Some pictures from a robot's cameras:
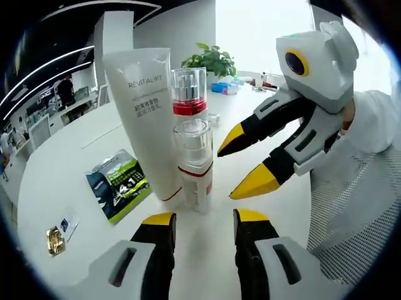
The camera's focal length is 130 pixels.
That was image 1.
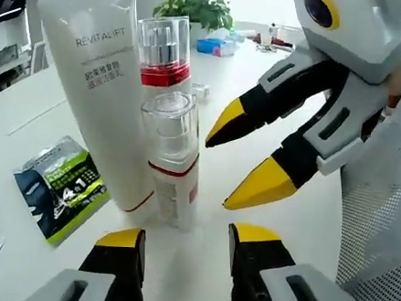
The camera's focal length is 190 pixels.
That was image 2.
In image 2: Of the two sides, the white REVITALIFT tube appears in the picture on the left.
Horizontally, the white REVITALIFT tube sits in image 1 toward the left.
